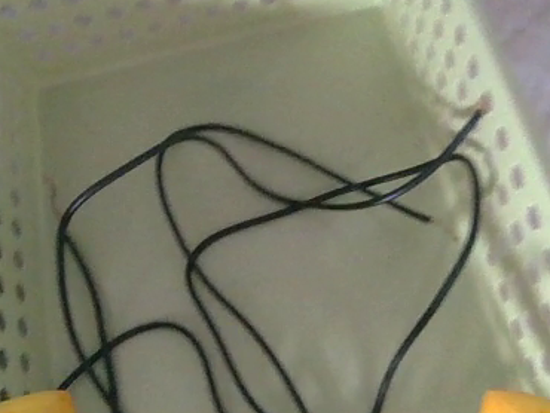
Input: Point 540,306 vs point 430,20: is the first one nearer the camera? (yes/no)
Output: yes
Input: how far apart point 170,358 and point 430,20
[millimeters] No need to be exact.
Output: approximately 181 mm
Input: What's the camera's distance to point 28,144? [millimeters] No need to be exact.
Output: approximately 284 mm
